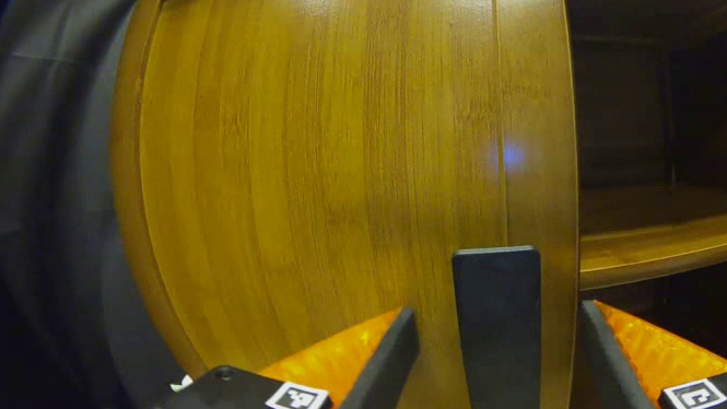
what is distance of pixel [398, 45] to the camera
=> Approx. 14.1 cm
Out of pixel [586, 331] and pixel [292, 84], which is closer in?
=> Pixel [586, 331]
Estimate the distance from the camera to pixel [701, 74].
=> Approx. 26.4 cm
depth from camera for the bare wooden shelf at [705, 235]
=> Approx. 12.9 cm
Tell me if pixel [417, 258] is beyond 7 cm from the camera. Yes or no?
=> Yes
Estimate the distance from the camera to pixel [466, 184].
=> Approx. 14.5 cm
